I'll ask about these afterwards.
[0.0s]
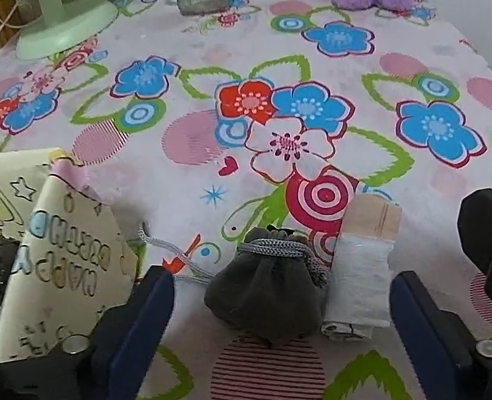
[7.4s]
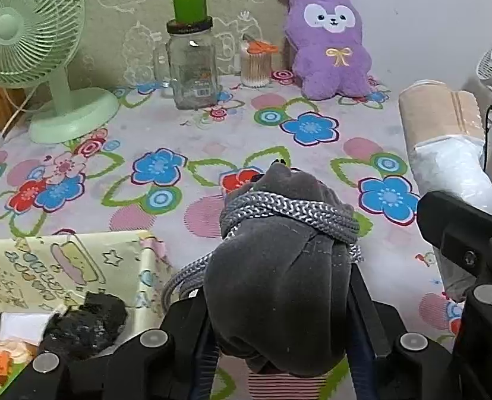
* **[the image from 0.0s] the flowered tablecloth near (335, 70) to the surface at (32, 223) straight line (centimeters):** 30.3
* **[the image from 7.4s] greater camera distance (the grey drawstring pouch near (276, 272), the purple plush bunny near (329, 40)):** purple plush bunny
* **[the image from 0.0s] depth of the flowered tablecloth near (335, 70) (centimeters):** 33.4
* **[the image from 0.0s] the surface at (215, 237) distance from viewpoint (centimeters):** 22.8
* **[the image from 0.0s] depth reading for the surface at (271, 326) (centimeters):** 16.2
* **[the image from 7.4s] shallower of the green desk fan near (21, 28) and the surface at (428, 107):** surface at (428, 107)
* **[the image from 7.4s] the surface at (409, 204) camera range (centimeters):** 38.1
